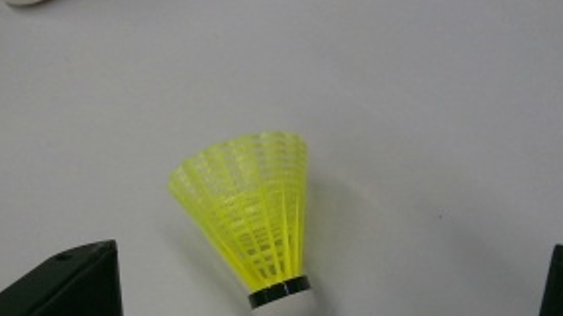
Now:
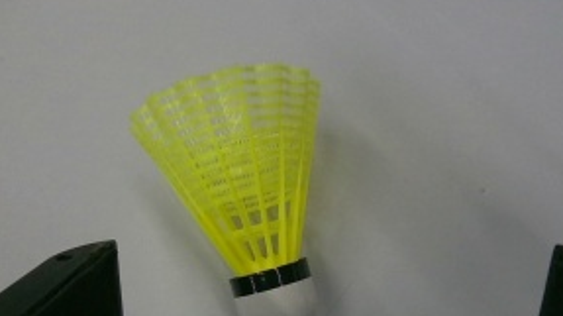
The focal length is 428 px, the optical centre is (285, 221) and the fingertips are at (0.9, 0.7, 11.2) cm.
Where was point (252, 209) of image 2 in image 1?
[262, 238]
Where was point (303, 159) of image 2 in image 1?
[298, 199]
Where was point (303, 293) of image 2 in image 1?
[305, 300]
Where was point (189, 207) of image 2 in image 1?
[214, 241]
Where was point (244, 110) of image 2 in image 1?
[254, 165]
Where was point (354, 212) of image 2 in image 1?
[341, 241]
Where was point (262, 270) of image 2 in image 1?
[273, 284]
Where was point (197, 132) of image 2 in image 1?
[220, 183]
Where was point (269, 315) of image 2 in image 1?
out of view
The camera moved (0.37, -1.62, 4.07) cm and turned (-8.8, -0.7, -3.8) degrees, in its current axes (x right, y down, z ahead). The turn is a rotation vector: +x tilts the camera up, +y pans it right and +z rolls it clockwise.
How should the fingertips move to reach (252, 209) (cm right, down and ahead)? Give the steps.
In image 1: (262, 238)
Lens distortion: small
With the camera's turn undone = (262, 238) rotated by (8.8, 0.7, 3.8) degrees = (268, 171)
Parallax in y = 171 − 209 = -38 px
Pixels from centre = 171 − 221 = -50 px
Depth = (focal length × move down − pixels from centre × move ahead) ÷ parallax = (428 × (-1.62) − (-50) × 4.07) ÷ (-38) = (-693.36 − (-203.5)) ÷ (-38) = -489.86 ÷ (-38) = 12.9 cm
Right of the camera = (x − centre x) × depth ÷ focal length = (252 − 285) × 12.9 ÷ 428 = -1.0 cm
Down from the camera = (y − centre y) × depth ÷ focal length = (209 − 221) × 12.9 ÷ 428 = -0.4 cm
From the fingertips = (right, down, depth) − fingertips = (-1.0, -0.4, 12.9) − (0.9, 0.7, 11.2) = (-1.9, -1.1, 1.7) cm
Between the fingers? no
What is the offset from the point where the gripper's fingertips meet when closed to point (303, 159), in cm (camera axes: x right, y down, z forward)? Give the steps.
In image 1: (298, 199)
Lens distortion: small
With the camera's turn undone = (298, 199) rotated by (8.8, 0.7, 3.8) degrees = (307, 133)
Parallax in y = 133 − 159 = -26 px
Pixels from centre = 133 − 221 = -88 px
Depth = (focal length × move down − pixels from centre × move ahead) ÷ parallax = (428 × (-1.62) − (-88) × 4.07) ÷ (-26) = (-693.36 − (-358.16)) ÷ (-26) = -335.2 ÷ (-26) = 12.9 cm
Right of the camera = (x − centre x) × depth ÷ focal length = (303 − 285) × 12.9 ÷ 428 = 0.5 cm
Down from the camera = (y − centre y) × depth ÷ focal length = (159 − 221) × 12.9 ÷ 428 = -1.9 cm
From the fingertips = (right, down, depth) − fingertips = (0.5, -1.9, 12.9) − (0.9, 0.7, 11.2) = (-0.4, -2.6, 1.7) cm
Between the fingers? no
